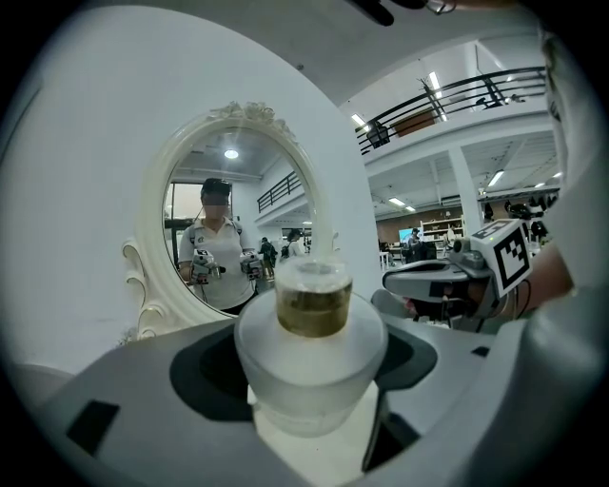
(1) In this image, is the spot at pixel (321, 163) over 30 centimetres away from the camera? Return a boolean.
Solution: True
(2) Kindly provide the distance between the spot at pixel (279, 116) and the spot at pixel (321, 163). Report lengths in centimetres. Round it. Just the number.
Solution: 26
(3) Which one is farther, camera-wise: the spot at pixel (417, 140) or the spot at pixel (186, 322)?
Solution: spot at pixel (417, 140)
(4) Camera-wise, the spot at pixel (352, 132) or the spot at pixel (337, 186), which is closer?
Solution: spot at pixel (337, 186)
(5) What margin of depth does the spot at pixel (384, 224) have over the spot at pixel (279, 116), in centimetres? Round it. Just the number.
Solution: 458
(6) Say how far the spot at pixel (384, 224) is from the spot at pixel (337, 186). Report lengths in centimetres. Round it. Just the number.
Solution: 527
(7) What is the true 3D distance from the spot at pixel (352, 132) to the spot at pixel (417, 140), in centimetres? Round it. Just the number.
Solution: 197
